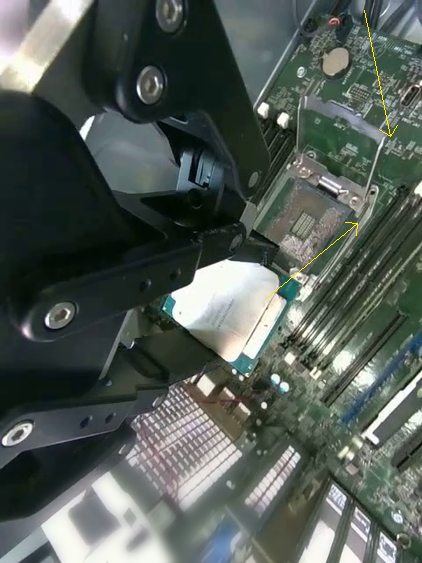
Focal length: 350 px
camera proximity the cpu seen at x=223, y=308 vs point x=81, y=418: Point x=81, y=418
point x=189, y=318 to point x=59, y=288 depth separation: 10 centimetres
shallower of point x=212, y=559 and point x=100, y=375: Point x=100, y=375
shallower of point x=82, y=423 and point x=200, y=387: Point x=82, y=423
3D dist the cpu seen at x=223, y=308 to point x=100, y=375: 7 centimetres
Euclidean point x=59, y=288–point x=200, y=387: 25 centimetres
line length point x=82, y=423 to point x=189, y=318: 8 centimetres
